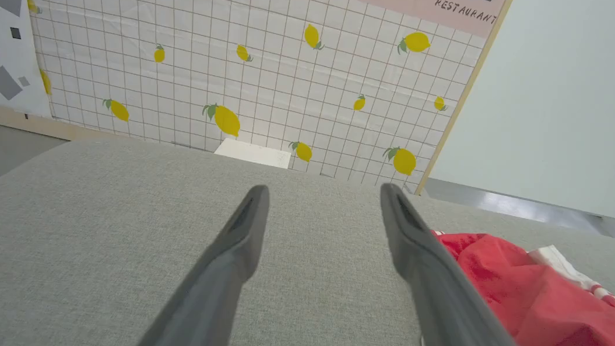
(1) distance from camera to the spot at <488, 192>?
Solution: 120.3 cm
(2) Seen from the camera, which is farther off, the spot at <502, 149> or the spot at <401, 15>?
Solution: the spot at <502, 149>
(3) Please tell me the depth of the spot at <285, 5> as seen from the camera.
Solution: 73.0 cm
